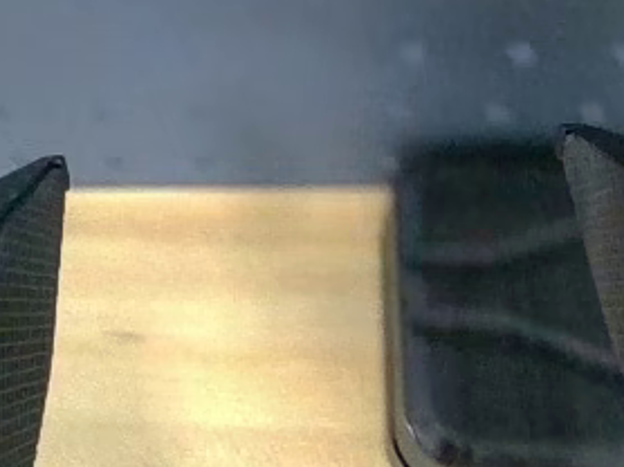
Operator: Depth estimate for the spot at pixel 358,450, please.
[A] 258 millimetres
[B] 181 millimetres
Robot: A
Operator: Can you measure the spot at pixel 349,239 to the spot at pixel 191,194?
[A] 52 millimetres
[B] 27 millimetres
Robot: A
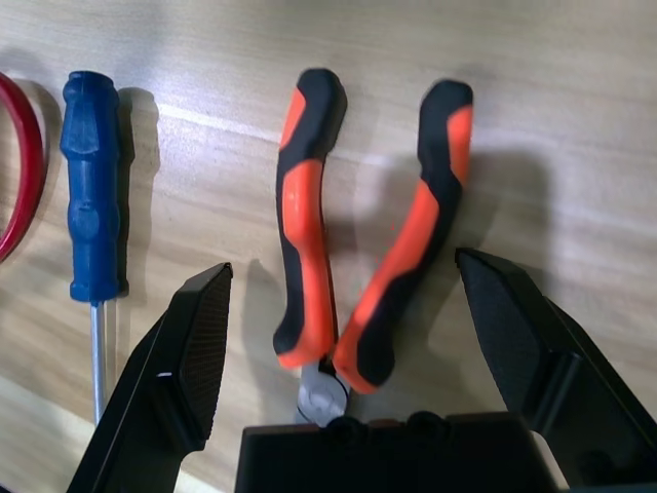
Operator: Depth estimate for the orange-and-black-handled pliers seen at 399,259, please.
[A] 112 millimetres
[B] 166 millimetres
Robot: A
Operator: Can you measure the orange-and-black-handled pliers seen at 399,259 to the slim blue-handled screwdriver seen at 90,195?
[A] 110 millimetres
[B] 216 millimetres
Robot: A
